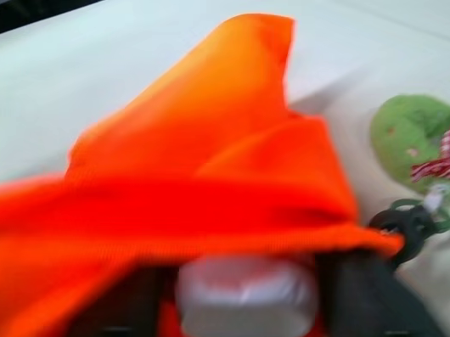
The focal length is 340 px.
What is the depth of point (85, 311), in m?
0.067
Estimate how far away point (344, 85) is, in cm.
20.9
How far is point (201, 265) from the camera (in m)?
0.075
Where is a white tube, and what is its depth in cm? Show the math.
Position in the image: (246, 299)
Endpoints: (176, 303), (317, 303)
Apparent size = 317 − 176 = 141 px
True size ≈ 3.2 cm
Distance from the camera = focal length × true size ÷ apparent size = 340 × 3.2 ÷ 141 = 7.7 cm
